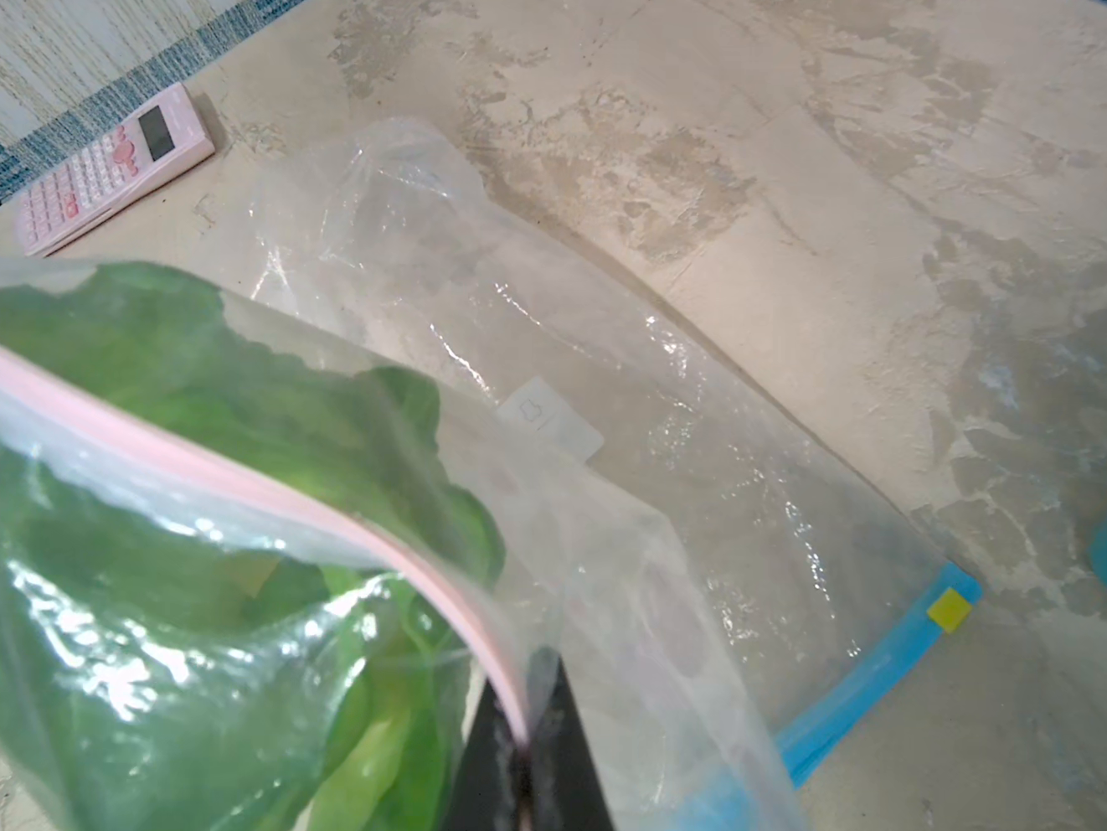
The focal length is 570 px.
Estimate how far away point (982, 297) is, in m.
0.27
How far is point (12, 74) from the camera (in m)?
0.48
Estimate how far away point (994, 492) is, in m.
0.23
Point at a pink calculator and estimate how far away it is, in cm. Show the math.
Pixel: (117, 168)
Endpoints: (16, 230), (202, 113)
Span in pixels = √((202 - 16)² + (230 - 113)²) = 220 px
Real span ≈ 16.2 cm
Distance from the camera = focal length · real span / span in pixels = 570 · 16.2 / 220 = 42.0 cm
